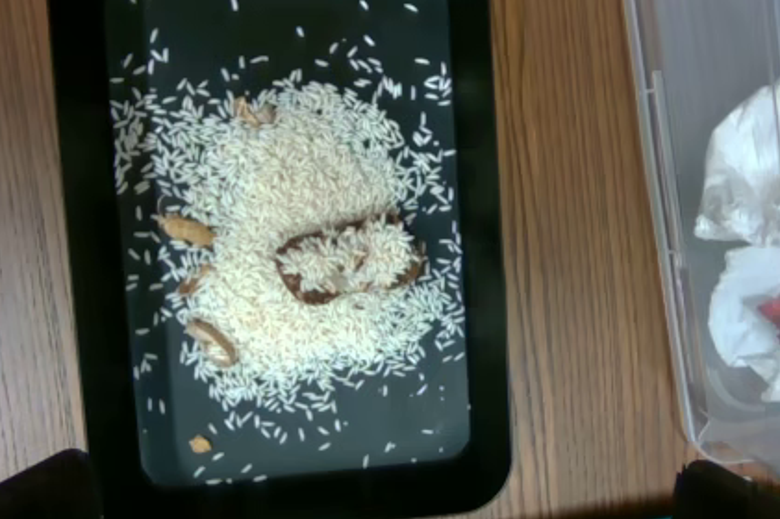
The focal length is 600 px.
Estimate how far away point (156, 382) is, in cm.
29.4
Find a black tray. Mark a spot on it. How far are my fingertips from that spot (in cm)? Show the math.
Where the fingertips would meet: pixel (384, 486), depth ≈ 9.5 cm
Black tray: pixel (443, 473), depth ≈ 31.3 cm
Forward = object depth - fingertip depth = 31.3 - 9.5 = 21.8 cm
Right of the fingertips ≈ 2.9 cm
Down from the fingertips ≈ 7.0 cm
Distance = √(forward² + right² + down²) = √(21.8² + 2.9² + 7.0²) = 23.1 cm
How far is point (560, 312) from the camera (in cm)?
31.9
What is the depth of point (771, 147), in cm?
27.5
